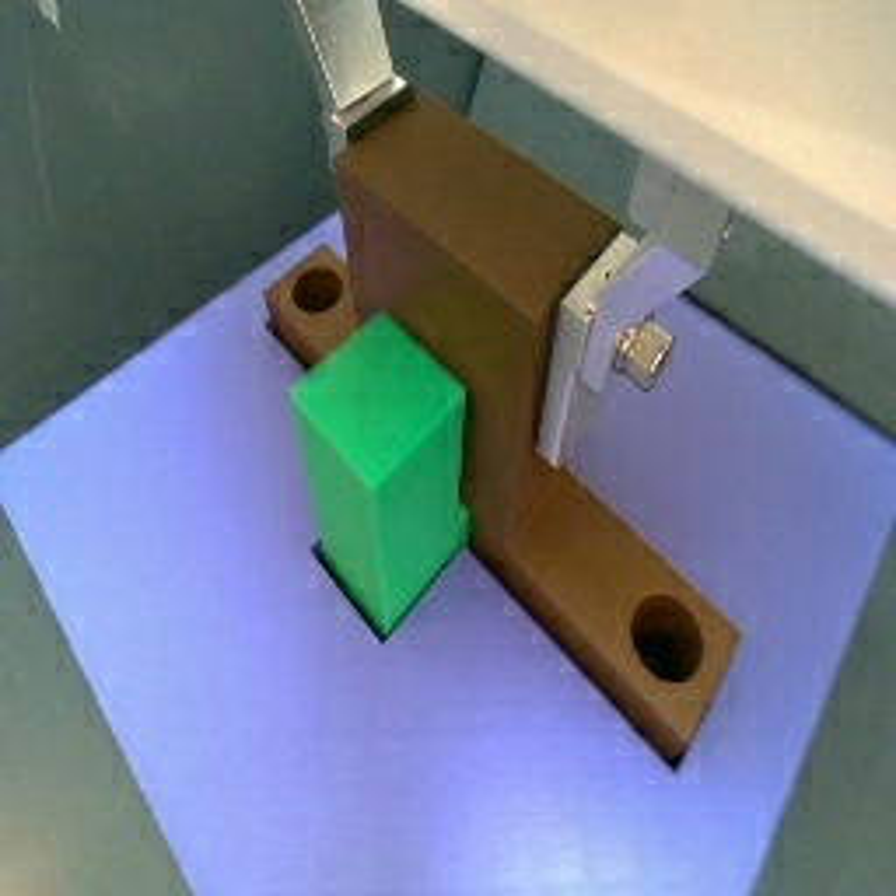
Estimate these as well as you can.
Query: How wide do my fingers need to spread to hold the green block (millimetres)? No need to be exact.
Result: 39 millimetres
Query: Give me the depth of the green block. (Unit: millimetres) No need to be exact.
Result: 126 millimetres
